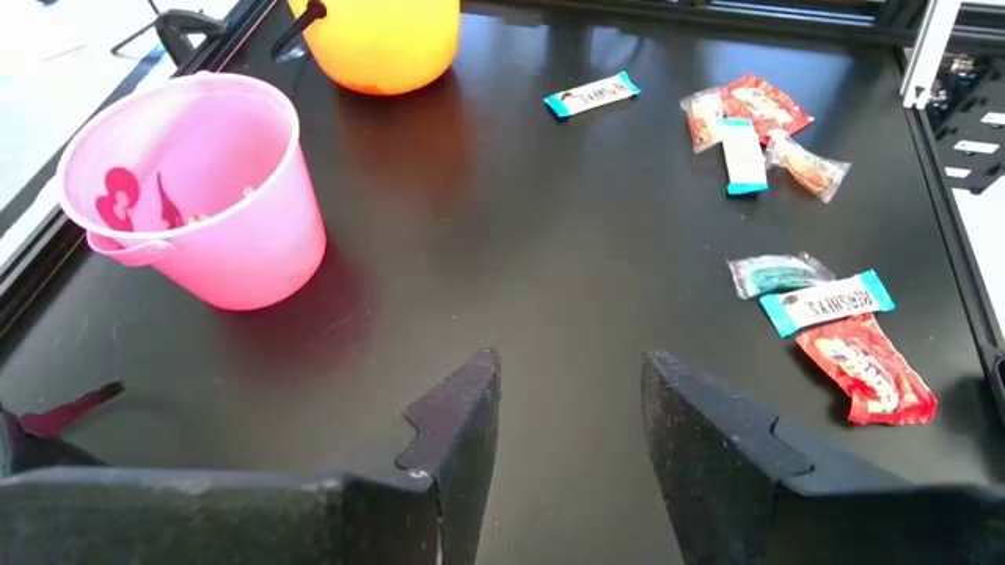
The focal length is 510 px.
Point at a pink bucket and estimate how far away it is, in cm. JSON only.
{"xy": [186, 193], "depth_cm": 40.0}
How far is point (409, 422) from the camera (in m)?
0.071
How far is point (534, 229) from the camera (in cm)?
43.0
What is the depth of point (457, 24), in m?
0.499
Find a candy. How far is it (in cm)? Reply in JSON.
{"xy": [850, 347], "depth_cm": 35.7}
